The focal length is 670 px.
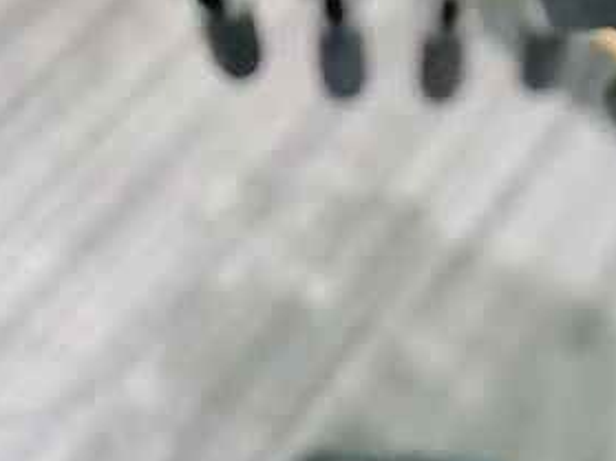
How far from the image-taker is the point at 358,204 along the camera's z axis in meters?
0.543

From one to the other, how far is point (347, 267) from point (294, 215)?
6.0 cm

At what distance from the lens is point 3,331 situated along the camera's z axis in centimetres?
52.0

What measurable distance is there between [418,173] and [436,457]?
224 millimetres

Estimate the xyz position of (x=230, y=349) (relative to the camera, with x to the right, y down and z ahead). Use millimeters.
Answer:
(-57, 90, 518)

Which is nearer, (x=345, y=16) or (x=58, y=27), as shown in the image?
(x=345, y=16)

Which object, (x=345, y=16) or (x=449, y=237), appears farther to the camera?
(x=449, y=237)

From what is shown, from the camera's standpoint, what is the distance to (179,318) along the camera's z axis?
20.60 inches

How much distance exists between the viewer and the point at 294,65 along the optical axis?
0.569 metres

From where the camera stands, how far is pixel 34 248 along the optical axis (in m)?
0.535

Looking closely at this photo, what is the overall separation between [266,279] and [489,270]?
0.587ft

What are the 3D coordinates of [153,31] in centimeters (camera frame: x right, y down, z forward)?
(-12.8, -16.8, 57.6)

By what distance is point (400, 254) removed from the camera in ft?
1.753

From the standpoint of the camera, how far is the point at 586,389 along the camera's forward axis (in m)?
0.515

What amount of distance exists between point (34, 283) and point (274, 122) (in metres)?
0.223

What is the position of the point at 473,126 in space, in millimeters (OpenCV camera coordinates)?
(141, -89, 559)

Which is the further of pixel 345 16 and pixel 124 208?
pixel 124 208

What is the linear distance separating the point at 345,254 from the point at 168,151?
166 mm

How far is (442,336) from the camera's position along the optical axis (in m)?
0.521

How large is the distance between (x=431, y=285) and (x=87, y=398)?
0.892ft

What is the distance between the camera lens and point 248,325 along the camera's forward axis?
0.522 metres
